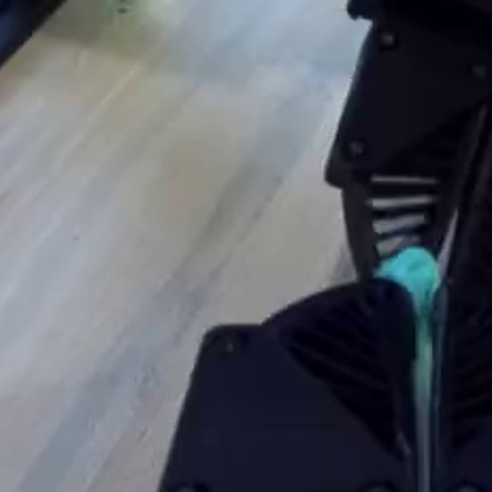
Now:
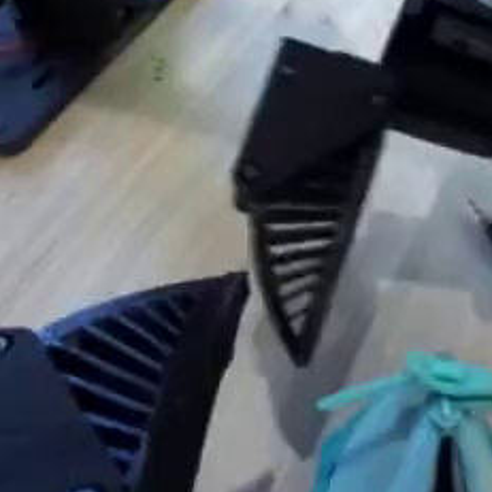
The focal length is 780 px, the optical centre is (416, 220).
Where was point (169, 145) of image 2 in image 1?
[136, 82]
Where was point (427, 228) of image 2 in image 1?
hidden
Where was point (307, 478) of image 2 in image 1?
hidden
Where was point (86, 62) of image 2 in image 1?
out of view
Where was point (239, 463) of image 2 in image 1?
hidden
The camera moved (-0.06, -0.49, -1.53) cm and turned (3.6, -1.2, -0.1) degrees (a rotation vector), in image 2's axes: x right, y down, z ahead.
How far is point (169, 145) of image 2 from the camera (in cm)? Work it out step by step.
In image 1: (136, 82)
Lens distortion: small
Corrected for the turn = (136, 82) rotated by (-3.6, 1.2, 0.1) degrees = (157, 132)
Disparity in y = 132 - 145 = -13 px
Pixels from centre = 132 - 220 = -88 px
Depth = (focal length × move down - pixels from centre × move ahead) / disparity = (780 × (-0.49) - (-88) × (-1.53)) / (-13) = (-382.2 - 134.64) / (-13) = -516.84 / (-13) = 39.8 cm
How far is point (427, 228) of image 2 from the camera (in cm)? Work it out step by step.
In image 1: hidden, so can't triangulate
Depth ≈ 38.5 cm
